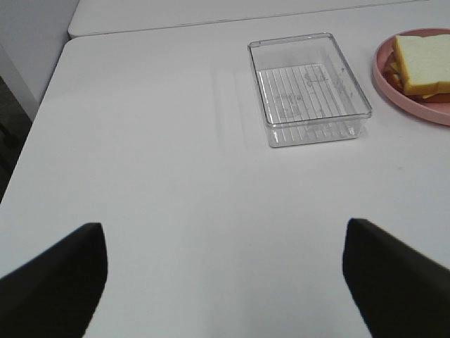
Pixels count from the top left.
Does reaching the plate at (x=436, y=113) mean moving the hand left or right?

Right for the plate at (x=436, y=113).

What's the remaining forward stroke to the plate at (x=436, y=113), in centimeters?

Approximately 33.9 centimeters.

